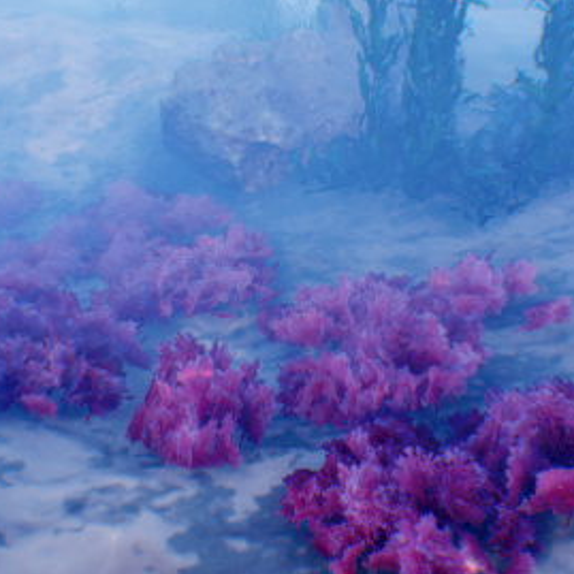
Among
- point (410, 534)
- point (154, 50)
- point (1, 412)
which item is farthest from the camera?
point (154, 50)

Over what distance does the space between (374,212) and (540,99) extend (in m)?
3.18

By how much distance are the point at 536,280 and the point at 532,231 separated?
1.59m

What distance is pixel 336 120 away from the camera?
513 inches

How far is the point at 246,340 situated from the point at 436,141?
15.4 ft

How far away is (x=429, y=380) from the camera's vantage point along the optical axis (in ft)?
16.5

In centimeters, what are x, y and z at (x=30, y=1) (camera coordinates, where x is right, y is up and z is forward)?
(-973, 1094, 2459)

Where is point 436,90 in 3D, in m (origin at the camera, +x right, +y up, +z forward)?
(2.28, 3.05, 10.15)

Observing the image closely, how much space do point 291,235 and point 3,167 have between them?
307 inches

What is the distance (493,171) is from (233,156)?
15.7 feet

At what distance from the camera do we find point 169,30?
21.9 m

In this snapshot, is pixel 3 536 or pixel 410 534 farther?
pixel 3 536

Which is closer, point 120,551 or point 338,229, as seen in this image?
point 120,551

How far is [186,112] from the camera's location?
12804 millimetres

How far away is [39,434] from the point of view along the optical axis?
496 cm

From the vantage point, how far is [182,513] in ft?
13.5

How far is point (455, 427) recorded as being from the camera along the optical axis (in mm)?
4830

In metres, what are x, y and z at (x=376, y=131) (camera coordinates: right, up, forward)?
(1.52, 2.70, 11.32)

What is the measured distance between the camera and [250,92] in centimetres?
1285

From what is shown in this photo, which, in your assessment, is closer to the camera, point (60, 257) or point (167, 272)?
point (167, 272)

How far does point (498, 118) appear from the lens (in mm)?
12062

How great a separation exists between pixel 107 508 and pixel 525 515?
2.30 meters

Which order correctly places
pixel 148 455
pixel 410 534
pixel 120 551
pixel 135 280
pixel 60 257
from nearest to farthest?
pixel 410 534, pixel 120 551, pixel 148 455, pixel 135 280, pixel 60 257
